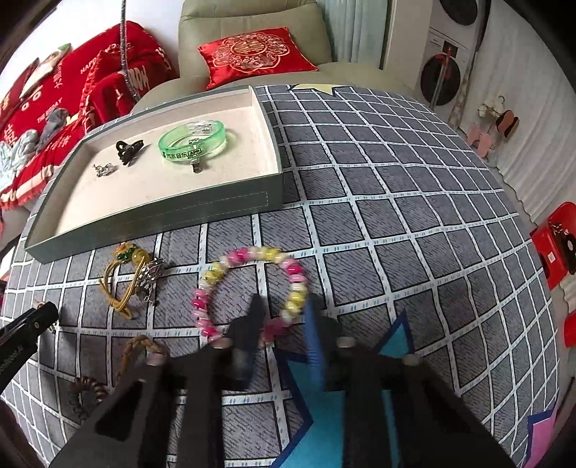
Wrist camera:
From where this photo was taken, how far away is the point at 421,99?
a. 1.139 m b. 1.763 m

a

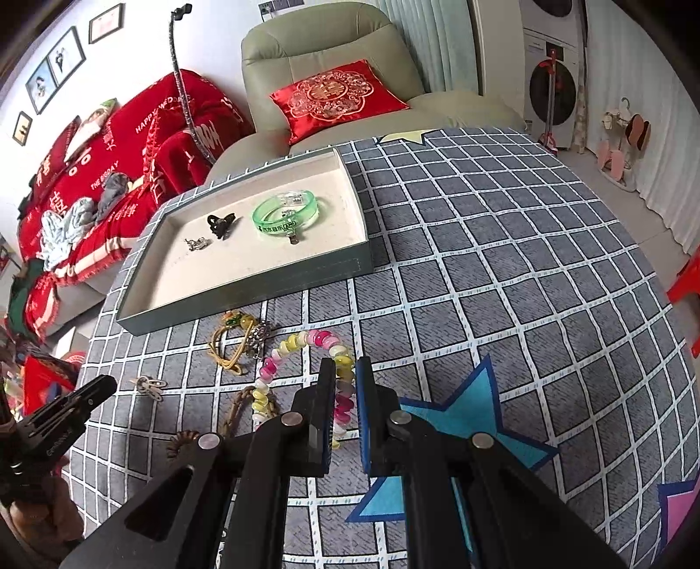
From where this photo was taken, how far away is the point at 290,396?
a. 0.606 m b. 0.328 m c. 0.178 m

c

